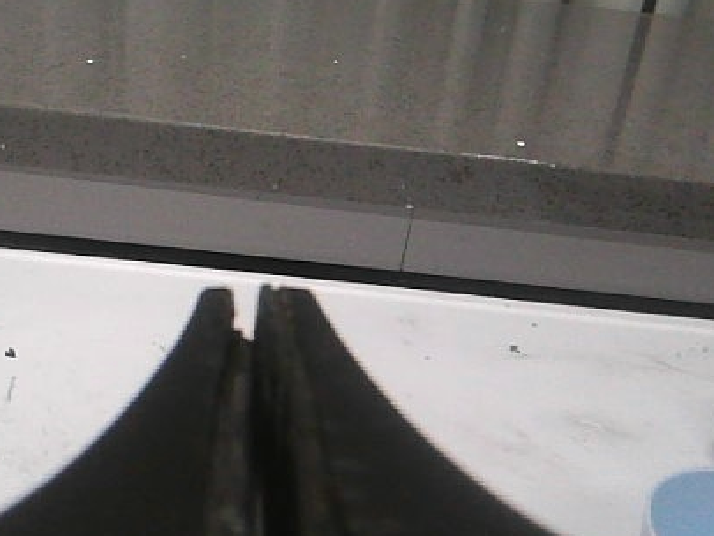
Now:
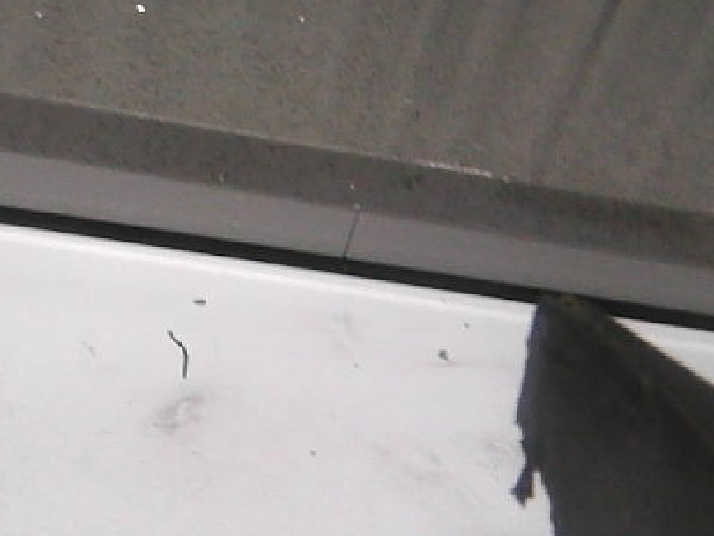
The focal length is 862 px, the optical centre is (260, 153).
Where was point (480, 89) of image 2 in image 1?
[516, 106]
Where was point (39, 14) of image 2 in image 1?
[90, 61]
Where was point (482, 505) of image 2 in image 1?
[577, 471]
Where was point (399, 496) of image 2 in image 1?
[488, 464]
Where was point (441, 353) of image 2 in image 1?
[512, 347]
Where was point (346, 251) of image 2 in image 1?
[399, 263]
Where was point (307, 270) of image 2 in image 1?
[365, 282]
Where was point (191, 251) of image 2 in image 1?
[248, 269]
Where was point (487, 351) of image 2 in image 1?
[558, 344]
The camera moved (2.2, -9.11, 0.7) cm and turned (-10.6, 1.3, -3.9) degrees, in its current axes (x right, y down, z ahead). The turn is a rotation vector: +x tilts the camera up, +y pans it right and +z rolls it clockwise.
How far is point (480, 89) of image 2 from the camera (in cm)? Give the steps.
In image 1: (516, 106)
Lens distortion: small
With the camera's turn undone = (516, 106) rotated by (10.6, -1.3, 3.9) degrees = (509, -39)
Disparity in y = -39 − 89 = -128 px
Pixels from centre = -39 − 153 = -192 px
Depth = (focal length × move down − pixels from centre × move ahead) ÷ disparity = (862 × (-9.11) − (-192) × 0.7) ÷ (-128) = (-7852.82 − (-134.4)) ÷ (-128) = -7718.42 ÷ (-128) = 60.3 cm
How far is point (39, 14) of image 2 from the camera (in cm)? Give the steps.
In image 1: (90, 61)
Lens distortion: small
With the camera's turn undone = (90, 61) rotated by (10.6, -1.3, 3.9) degrees = (75, -119)
Disparity in y = -119 − 14 = -133 px
Pixels from centre = -119 − 153 = -272 px
Depth = (focal length × move down − pixels from centre × move ahead) ÷ disparity = (862 × (-9.11) − (-272) × 0.7) ÷ (-133) = (-7852.82 − (-190.4)) ÷ (-133) = -7662.42 ÷ (-133) = 57.6 cm
